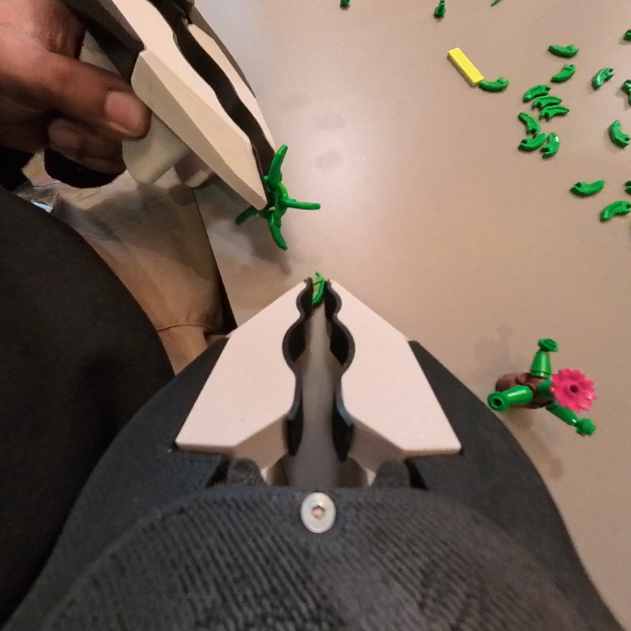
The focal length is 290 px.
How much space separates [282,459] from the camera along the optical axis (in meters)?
0.138

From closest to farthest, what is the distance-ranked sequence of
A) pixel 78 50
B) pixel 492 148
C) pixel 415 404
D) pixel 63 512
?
pixel 415 404 < pixel 63 512 < pixel 78 50 < pixel 492 148

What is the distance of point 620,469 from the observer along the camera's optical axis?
0.430 ft

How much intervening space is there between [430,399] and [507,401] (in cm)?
6.8

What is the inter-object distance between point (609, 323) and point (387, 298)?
11.3cm

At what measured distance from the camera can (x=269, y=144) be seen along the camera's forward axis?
133 millimetres

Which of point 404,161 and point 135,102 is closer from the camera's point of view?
point 135,102

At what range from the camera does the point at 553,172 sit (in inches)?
6.81

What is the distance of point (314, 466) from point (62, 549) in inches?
3.96

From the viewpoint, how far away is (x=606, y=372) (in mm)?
142

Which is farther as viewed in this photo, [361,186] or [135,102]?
[361,186]

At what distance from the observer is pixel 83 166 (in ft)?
0.569

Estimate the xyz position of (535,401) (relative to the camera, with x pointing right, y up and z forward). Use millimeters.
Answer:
(93, -36, 124)

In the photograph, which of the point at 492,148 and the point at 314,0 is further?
the point at 314,0

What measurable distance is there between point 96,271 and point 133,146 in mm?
66

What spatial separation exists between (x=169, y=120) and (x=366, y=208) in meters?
0.105

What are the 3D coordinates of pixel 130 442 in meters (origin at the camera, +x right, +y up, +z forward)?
(-0.040, -0.028, 0.066)

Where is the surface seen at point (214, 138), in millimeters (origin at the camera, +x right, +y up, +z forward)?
(-40, 70, 116)

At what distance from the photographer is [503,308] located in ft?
0.502

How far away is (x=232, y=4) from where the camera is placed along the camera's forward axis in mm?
219

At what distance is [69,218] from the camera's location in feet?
0.718

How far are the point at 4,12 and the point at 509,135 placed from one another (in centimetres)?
26.3

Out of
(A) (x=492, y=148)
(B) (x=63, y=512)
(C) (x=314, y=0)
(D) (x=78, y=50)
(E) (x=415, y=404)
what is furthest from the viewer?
(C) (x=314, y=0)
